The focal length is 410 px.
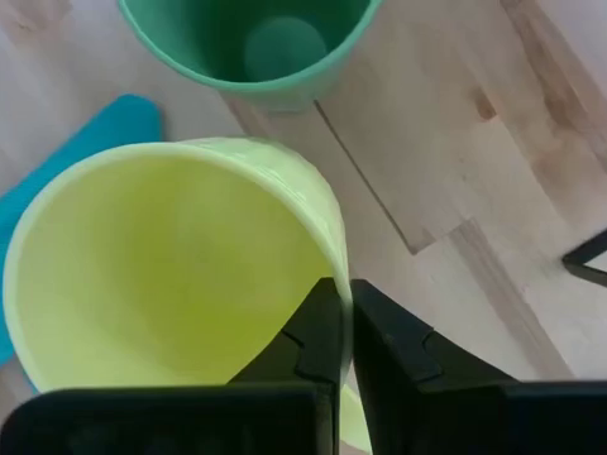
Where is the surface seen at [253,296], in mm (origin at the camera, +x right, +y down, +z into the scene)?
(-19, 27, 160)

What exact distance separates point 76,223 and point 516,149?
234 mm

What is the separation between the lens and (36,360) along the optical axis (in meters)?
0.105

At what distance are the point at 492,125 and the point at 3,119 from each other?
29.9 cm

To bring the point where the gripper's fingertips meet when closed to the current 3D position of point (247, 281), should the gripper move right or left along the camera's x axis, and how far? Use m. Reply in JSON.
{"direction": "left", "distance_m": 0.035}

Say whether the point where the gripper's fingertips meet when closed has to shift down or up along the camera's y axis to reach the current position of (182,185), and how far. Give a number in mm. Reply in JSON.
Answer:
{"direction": "up", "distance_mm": 33}

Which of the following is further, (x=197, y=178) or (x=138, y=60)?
(x=138, y=60)

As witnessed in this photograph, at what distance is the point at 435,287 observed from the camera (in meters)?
0.253

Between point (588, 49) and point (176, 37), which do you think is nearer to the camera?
point (176, 37)

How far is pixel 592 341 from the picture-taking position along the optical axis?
0.823 ft

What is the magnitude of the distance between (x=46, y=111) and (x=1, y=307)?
12.1 cm

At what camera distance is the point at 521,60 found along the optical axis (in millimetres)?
238

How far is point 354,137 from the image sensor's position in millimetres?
247

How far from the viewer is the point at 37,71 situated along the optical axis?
253mm

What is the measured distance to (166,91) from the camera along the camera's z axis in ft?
0.822

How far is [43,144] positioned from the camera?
25.7 centimetres

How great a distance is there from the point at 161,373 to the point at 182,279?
3.5 cm

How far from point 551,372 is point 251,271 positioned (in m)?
0.214

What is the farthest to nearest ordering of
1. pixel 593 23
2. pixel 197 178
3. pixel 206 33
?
pixel 593 23
pixel 206 33
pixel 197 178

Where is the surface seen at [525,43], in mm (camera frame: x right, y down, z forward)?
(130, -108, 237)

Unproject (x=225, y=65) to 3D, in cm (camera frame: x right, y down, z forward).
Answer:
(-4.2, -8.8, 22.5)

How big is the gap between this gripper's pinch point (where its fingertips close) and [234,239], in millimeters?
64

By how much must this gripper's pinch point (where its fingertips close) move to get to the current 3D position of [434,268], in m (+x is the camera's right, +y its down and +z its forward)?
(0.067, 0.007, 0.143)

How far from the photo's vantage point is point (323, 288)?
3.82 inches

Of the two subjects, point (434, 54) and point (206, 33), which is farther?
point (434, 54)

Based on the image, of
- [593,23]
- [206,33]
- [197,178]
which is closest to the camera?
[197,178]

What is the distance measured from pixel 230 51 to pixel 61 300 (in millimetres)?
170
